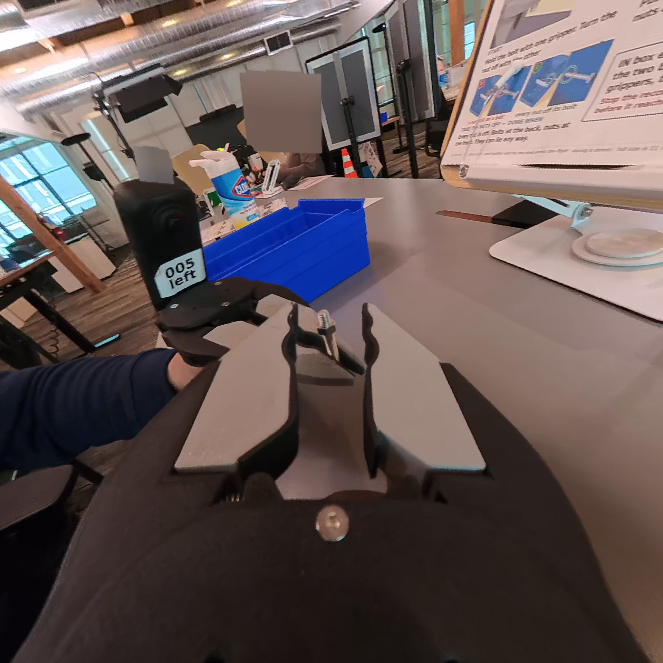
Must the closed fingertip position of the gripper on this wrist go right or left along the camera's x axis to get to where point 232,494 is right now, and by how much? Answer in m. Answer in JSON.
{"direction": "left", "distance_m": 0.022}

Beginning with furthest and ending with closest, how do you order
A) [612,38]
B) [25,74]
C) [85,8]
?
1. [25,74]
2. [85,8]
3. [612,38]

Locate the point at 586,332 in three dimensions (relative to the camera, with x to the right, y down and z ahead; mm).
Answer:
(219, 1, 239)

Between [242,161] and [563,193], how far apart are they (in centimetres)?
378.4

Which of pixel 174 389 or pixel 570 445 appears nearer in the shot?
pixel 570 445

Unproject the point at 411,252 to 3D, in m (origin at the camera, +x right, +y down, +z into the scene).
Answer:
(0.131, -0.130, 0.458)

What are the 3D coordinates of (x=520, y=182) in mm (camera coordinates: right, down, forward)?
(165, -129, 242)

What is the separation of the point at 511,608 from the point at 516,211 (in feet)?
1.798

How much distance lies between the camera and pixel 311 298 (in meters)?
0.431

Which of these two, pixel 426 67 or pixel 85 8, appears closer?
pixel 426 67

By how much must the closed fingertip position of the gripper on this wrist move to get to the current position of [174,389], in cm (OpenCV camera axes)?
(-16.1, 7.4, 13.2)

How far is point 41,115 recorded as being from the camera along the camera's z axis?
4985 millimetres

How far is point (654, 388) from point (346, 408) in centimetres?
21.8

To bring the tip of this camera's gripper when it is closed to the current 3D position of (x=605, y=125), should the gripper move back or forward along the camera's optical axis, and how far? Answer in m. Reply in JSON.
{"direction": "forward", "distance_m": 0.046}

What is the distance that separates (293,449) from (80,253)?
21.018ft

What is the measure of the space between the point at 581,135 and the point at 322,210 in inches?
14.76

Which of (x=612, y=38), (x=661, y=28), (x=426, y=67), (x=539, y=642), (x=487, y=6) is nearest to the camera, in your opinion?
(x=539, y=642)

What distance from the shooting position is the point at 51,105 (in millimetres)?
4517

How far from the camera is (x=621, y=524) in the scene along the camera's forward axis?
0.473 feet

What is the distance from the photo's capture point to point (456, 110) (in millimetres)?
327

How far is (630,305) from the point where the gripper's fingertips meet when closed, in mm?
274

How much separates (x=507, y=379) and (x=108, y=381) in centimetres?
39.6

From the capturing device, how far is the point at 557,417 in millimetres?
194

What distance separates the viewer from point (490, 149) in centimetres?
28.0

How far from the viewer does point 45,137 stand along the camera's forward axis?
4.883 meters

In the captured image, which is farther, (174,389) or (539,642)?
(174,389)

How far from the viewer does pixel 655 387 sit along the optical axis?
189mm
